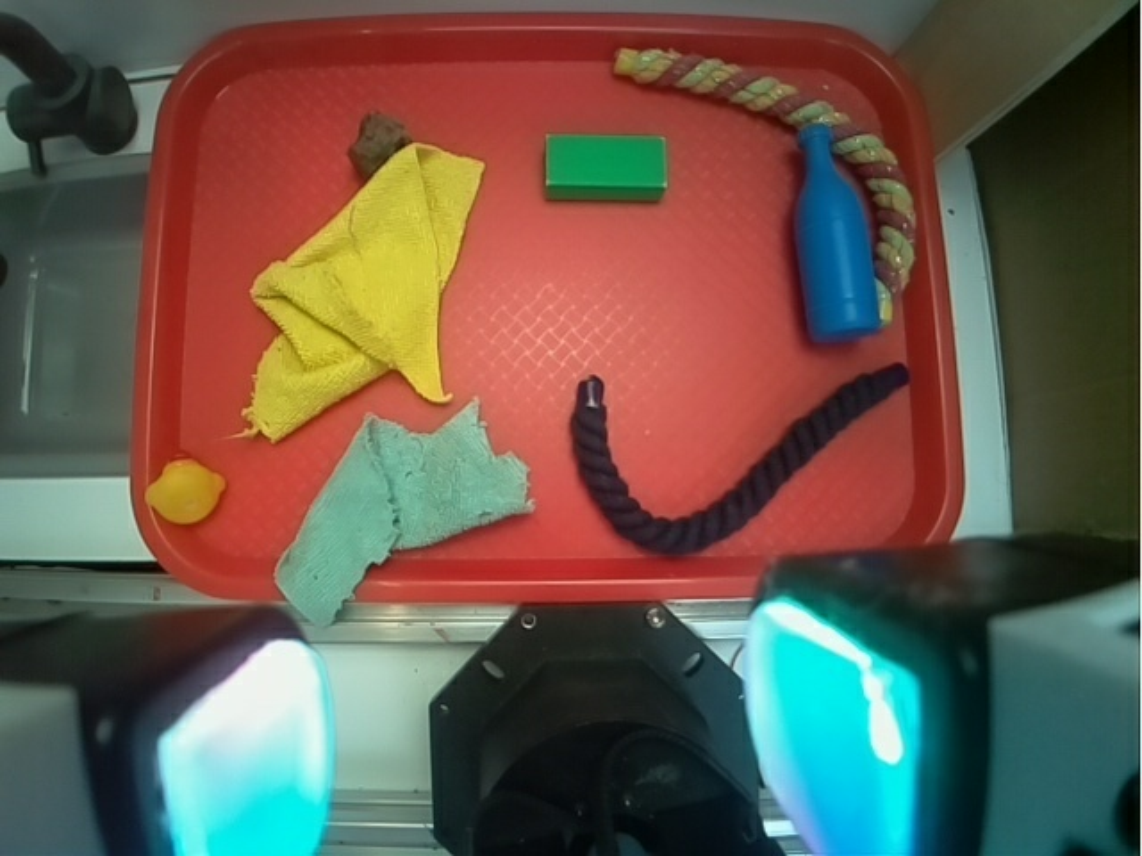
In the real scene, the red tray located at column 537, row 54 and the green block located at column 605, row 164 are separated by 79 millimetres, point to point.
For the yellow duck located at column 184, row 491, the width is 31 millimetres.
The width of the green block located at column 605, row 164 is 34 millimetres.
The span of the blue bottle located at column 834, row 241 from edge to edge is 36 millimetres.
